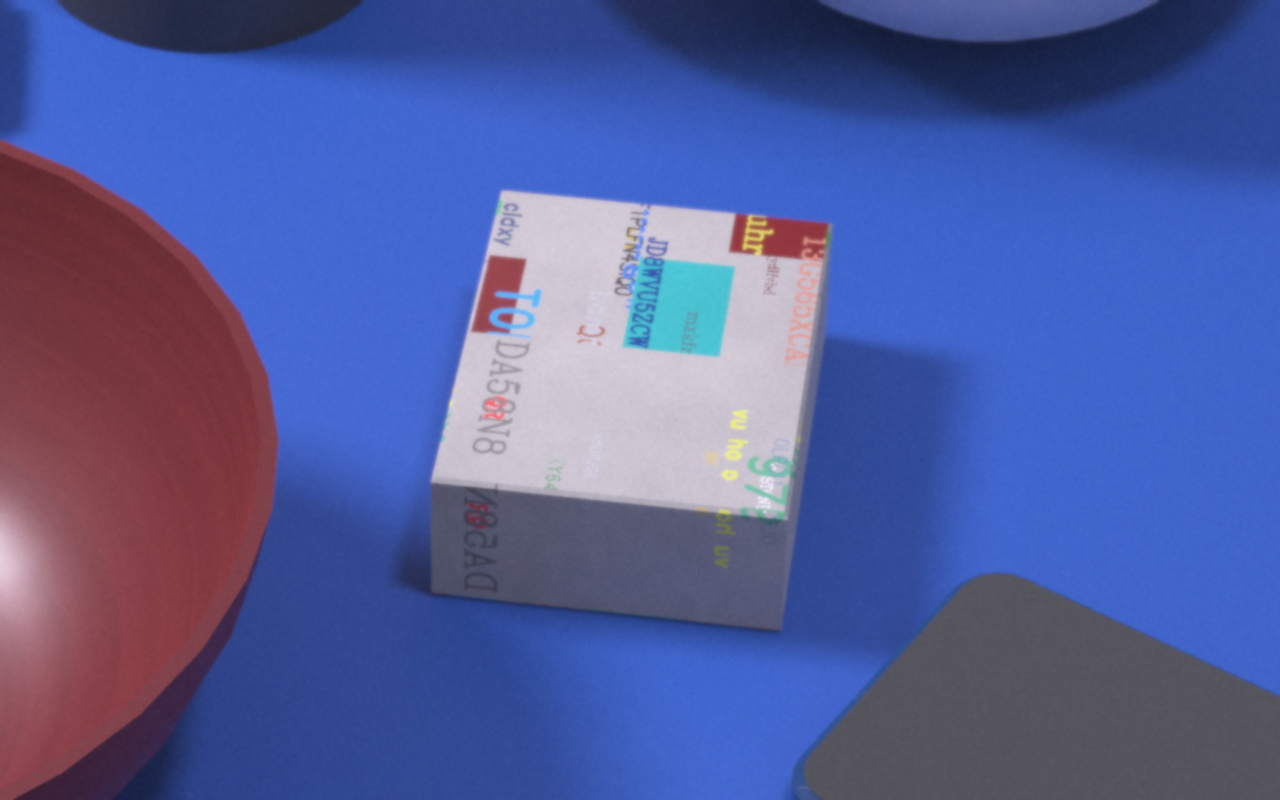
**Ignore everything else; how wide is the box near (633, 411)?**
6.6 cm

**Give me the range from the camera to the box near (633, 411).**
80.9 cm

